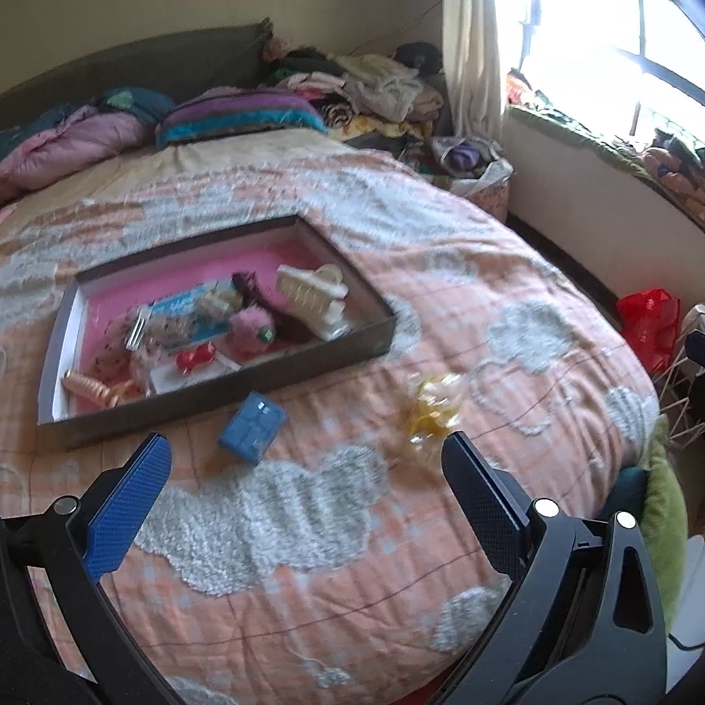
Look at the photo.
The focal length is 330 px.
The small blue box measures 31 mm across.
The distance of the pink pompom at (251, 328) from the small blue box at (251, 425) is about 81 mm.
